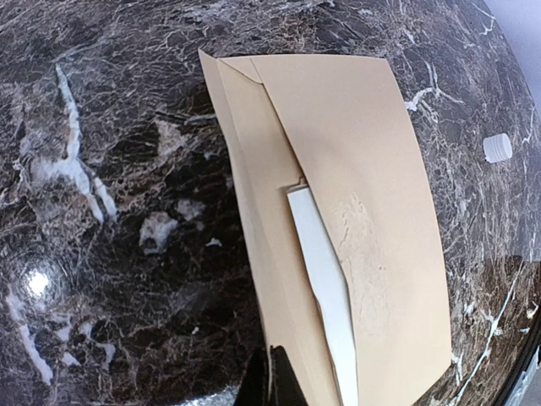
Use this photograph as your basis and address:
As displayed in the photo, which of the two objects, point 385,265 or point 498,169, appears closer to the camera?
point 385,265

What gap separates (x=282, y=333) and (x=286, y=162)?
72 millimetres

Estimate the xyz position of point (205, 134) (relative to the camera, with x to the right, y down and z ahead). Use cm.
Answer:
(-2.3, -2.8, 11.3)

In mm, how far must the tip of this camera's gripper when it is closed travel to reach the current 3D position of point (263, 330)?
21

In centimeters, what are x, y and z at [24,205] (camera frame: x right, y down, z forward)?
(-8.9, 0.1, 8.3)

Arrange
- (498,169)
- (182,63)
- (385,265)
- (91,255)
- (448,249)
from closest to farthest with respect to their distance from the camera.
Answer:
(91,255), (182,63), (385,265), (448,249), (498,169)

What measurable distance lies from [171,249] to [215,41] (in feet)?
0.307

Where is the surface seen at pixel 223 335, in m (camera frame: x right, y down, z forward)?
(-0.016, 0.052, 0.107)

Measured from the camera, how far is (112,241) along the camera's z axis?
0.313 feet

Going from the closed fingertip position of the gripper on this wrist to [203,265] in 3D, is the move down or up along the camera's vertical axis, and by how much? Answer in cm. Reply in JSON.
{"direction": "up", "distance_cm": 3.1}

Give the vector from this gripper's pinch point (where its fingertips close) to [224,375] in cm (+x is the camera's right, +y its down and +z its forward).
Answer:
(-1.9, 1.6, 1.3)

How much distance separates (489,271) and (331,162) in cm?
18.9

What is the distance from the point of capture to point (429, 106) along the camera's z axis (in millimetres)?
176

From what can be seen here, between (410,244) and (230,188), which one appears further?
(410,244)

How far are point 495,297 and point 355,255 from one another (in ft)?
0.629

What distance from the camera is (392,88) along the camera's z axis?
160 millimetres

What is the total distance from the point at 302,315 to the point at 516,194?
0.967ft

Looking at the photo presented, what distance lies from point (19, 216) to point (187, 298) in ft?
0.239

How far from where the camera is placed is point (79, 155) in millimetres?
93

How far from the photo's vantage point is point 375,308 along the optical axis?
0.133m

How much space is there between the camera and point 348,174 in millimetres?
134

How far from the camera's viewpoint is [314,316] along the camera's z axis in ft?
0.390

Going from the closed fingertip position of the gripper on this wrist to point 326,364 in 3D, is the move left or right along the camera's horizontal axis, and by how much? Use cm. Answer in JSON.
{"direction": "right", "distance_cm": 2.7}

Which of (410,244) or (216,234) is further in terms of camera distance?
(410,244)

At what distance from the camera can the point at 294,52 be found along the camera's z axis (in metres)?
0.135

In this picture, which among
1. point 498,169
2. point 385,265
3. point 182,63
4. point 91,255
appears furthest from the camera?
point 498,169

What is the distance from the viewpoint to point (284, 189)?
0.120m
